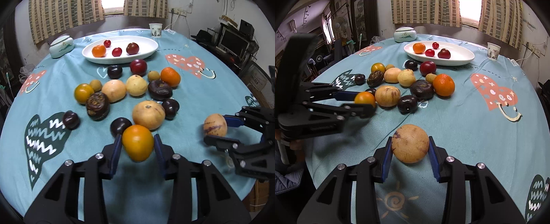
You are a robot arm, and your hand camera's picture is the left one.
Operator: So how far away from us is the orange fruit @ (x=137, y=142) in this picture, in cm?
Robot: 10.4 cm
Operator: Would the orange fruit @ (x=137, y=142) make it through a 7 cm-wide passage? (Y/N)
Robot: Y
